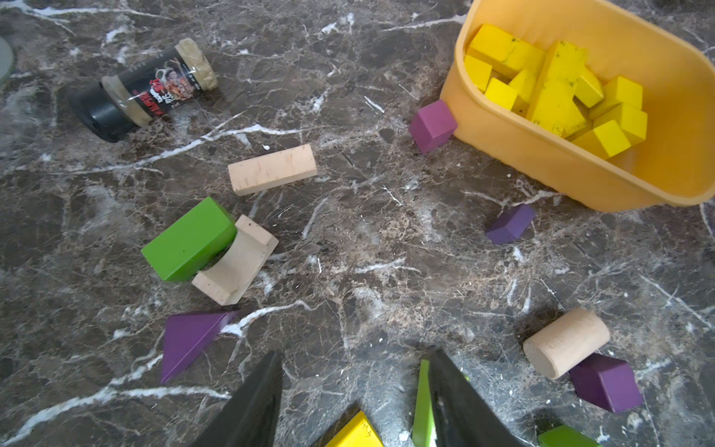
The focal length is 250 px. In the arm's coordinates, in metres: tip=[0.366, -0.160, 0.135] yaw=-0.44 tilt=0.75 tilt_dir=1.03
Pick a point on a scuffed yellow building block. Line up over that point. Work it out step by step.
Scuffed yellow building block: pixel (604, 142)
Spot straight below the gripper: (340, 326)
Gap right in the picture ≈ 0.250 m
Gap up in the picture ≈ 0.156 m
Picture right, in the arm's axes = (cos(yaw), sin(yaw)) = (cos(-0.44), sin(-0.44)) = (0.905, -0.426)
Picture up, in the arm's axes = (-sin(yaw), cos(yaw)) = (0.426, 0.905)
Move = gap right × picture right + gap up × picture up = 0.250 × (0.905, -0.426) + 0.156 × (0.426, 0.905) = (0.293, 0.035) m
Goal = tip + move = (0.366, -0.160) + (0.293, 0.035) = (0.659, -0.125) m
Distance to move = √(0.293² + 0.035²) = 0.295 m
Lined up before moving (within 0.02 m)? 0.295 ≥ 0.02, so no
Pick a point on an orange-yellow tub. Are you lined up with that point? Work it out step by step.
Orange-yellow tub: pixel (639, 180)
Spot straight below the gripper: (340, 326)
Gap right in the picture ≈ 0.228 m
Gap up in the picture ≈ 0.104 m
Picture right, in the arm's axes = (cos(yaw), sin(yaw)) = (cos(-0.44), sin(-0.44)) = (0.905, -0.426)
Picture up, in the arm's axes = (-sin(yaw), cos(yaw)) = (0.426, 0.905)
Move = gap right × picture right + gap up × picture up = 0.228 × (0.905, -0.426) + 0.104 × (0.426, 0.905) = (0.251, -0.003) m
Goal = tip + move = (0.366, -0.160) + (0.251, -0.003) = (0.617, -0.163) m
Distance to move = √(0.251² + (-0.003)²) = 0.251 m
Lined up (within 0.02 m)? 0.251 ≥ 0.02, so no
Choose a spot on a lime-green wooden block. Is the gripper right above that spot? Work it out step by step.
Lime-green wooden block: pixel (202, 233)
Spot straight below the gripper: (340, 326)
Gap right in the picture ≈ -0.108 m
Gap up in the picture ≈ 0.067 m
Picture right, in the arm's axes = (cos(yaw), sin(yaw)) = (cos(-0.44), sin(-0.44)) = (0.905, -0.426)
Picture up, in the arm's axes = (-sin(yaw), cos(yaw)) = (0.426, 0.905)
Move = gap right × picture right + gap up × picture up = -0.108 × (0.905, -0.426) + 0.067 × (0.426, 0.905) = (-0.069, 0.107) m
Goal = tip + move = (0.366, -0.160) + (-0.069, 0.107) = (0.297, -0.053) m
Distance to move = √((-0.069)² + 0.107²) = 0.127 m
Lined up (within 0.02 m)? 0.127 ≥ 0.02, so no
